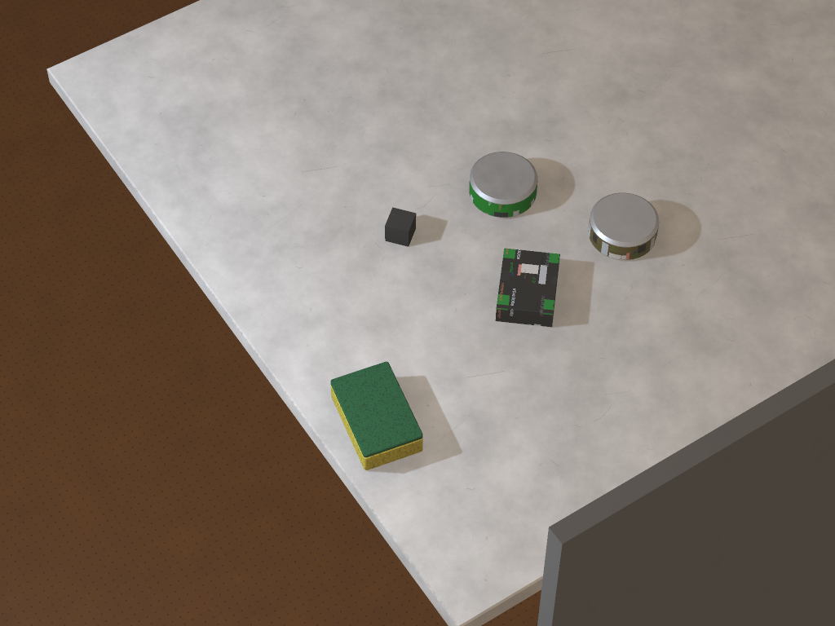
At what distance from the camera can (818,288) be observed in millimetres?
2371

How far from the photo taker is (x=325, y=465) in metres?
3.169

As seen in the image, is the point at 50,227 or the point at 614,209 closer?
the point at 614,209

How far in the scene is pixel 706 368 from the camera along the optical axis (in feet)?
7.556

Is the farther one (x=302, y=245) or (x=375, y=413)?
(x=302, y=245)

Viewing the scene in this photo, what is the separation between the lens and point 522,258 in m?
2.361

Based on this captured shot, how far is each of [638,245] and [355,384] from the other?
399mm

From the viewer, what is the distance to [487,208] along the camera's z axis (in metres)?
2.423

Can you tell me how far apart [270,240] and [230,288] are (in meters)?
0.088

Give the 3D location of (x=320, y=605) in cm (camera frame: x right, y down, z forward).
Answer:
(-15.0, 45.3, 302.1)

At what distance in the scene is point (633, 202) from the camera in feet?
7.889

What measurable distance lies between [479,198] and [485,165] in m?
0.048

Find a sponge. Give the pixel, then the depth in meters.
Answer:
(377, 416), 2.221 meters

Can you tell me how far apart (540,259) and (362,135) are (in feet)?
1.031

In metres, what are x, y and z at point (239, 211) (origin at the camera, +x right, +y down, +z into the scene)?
(-0.223, -0.127, 2.440)

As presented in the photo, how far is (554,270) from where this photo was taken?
7.712 ft

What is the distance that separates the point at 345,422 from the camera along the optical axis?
7.347 feet

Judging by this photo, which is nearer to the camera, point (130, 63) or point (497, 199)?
point (497, 199)
